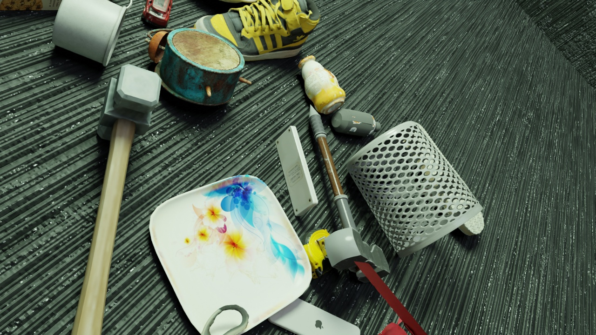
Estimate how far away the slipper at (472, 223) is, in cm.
88.2
